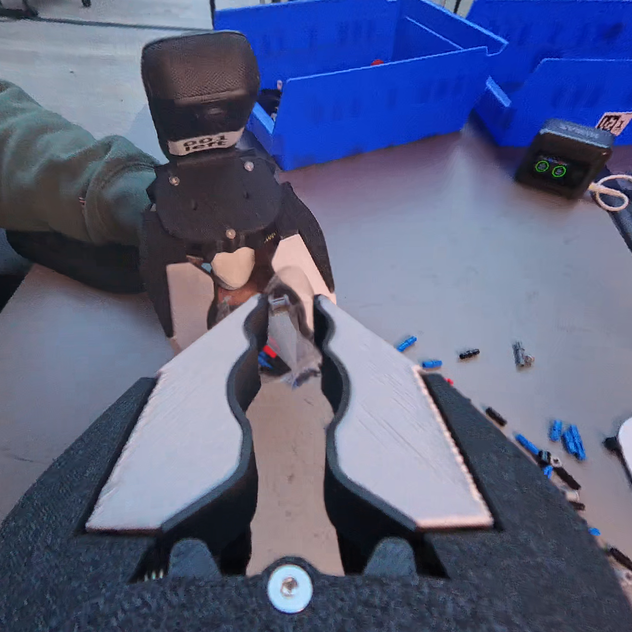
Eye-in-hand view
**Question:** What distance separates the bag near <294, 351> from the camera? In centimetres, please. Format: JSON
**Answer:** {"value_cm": 21.2}

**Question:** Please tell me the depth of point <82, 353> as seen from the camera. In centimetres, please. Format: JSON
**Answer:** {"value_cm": 29.5}

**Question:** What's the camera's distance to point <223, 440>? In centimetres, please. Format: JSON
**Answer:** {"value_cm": 7.6}

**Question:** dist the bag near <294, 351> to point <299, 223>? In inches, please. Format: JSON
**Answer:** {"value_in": 3.1}

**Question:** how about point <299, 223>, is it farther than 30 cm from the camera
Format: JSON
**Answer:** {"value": false}

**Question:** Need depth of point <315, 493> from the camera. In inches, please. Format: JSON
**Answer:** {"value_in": 9.7}

